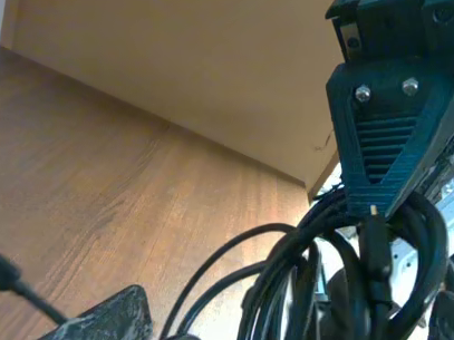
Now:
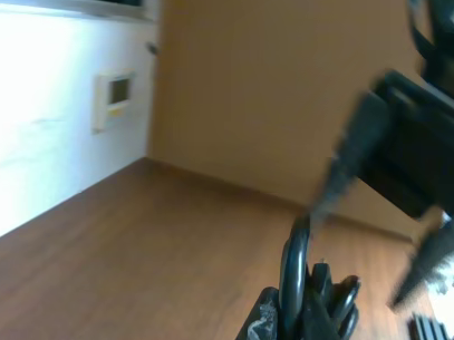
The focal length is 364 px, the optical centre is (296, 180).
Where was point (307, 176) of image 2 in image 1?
[207, 102]
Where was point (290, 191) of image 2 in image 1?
[186, 116]
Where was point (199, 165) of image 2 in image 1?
[76, 67]
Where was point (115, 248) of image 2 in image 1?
out of view
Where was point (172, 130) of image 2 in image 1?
[42, 15]
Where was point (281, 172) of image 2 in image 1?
[179, 93]
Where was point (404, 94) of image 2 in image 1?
moved
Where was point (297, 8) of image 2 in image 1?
out of view
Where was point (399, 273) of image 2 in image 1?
[289, 214]
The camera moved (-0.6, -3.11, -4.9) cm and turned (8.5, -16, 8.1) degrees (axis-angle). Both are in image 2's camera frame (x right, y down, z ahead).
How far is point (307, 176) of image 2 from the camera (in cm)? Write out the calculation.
Match in image 1: (207, 102)
Lens distortion: small
Corrected for the turn = (207, 102) rotated by (-8.5, 16, -8.1) degrees = (305, 164)
Disparity in y = 164 − 176 = -12 px
Pixels from centre = 164 − 180 = -16 px
Depth = (focal length × move down − pixels from centre × move ahead) / disparity = (364 × (-3.11) − (-16) × (-4.9)) / (-12) = (-1132.04 − 78.4) / (-12) = -1210.44 / (-12) = 100.9 cm
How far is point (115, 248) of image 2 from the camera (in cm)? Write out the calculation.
Match in image 1: out of view, so can't triangulate
Depth ≈ 67.1 cm
